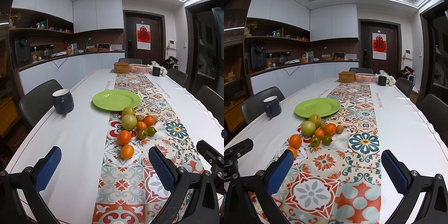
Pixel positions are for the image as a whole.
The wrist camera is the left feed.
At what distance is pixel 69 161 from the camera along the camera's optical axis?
23.5cm

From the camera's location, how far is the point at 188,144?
0.876 ft

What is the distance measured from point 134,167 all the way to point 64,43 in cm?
262.7

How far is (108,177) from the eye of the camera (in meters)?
0.20

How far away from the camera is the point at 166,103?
495mm

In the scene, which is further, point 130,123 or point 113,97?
point 113,97

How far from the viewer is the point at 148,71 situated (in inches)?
43.44

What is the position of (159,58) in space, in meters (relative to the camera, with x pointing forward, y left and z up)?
(2.230, -1.209, 1.337)

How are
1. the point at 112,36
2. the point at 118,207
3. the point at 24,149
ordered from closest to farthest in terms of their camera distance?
the point at 118,207, the point at 24,149, the point at 112,36

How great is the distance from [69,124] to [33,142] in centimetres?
15.2

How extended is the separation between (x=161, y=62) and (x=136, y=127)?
8.326 ft

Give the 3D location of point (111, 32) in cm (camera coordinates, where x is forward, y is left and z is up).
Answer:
(187.1, -2.0, 176.3)

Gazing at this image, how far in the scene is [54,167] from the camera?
0.08 meters

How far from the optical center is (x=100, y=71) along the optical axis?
1.18 m

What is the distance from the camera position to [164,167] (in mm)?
72

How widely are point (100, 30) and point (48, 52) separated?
1127 millimetres

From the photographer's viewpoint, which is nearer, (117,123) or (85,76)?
(117,123)
